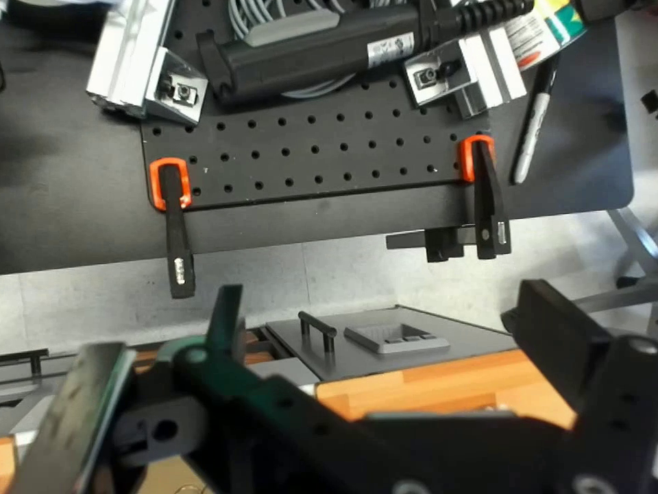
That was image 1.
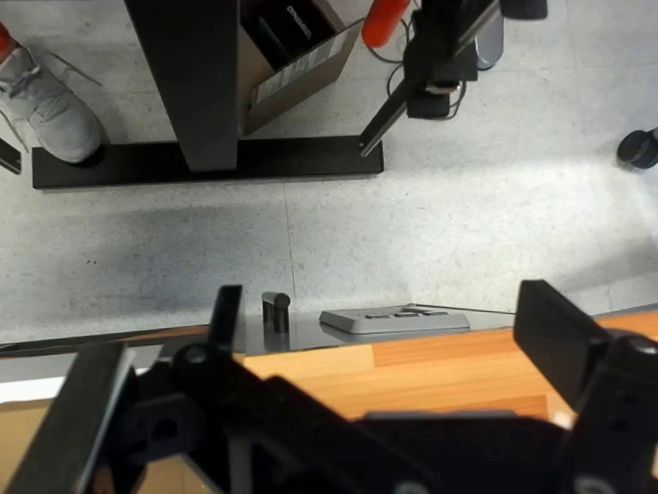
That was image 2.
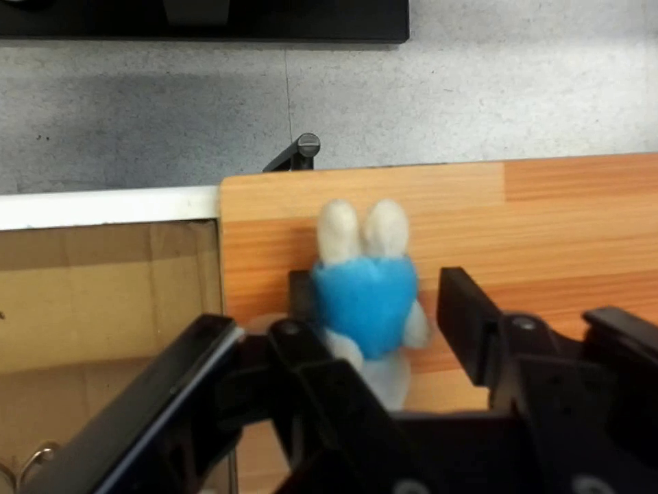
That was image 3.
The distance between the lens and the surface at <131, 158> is 72.6 cm.
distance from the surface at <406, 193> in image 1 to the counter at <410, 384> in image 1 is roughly 26.7 cm
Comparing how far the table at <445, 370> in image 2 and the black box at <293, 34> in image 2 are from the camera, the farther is the black box.
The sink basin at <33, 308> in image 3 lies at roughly 24.0 cm from the camera.
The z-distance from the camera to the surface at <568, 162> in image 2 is 105.1 cm.
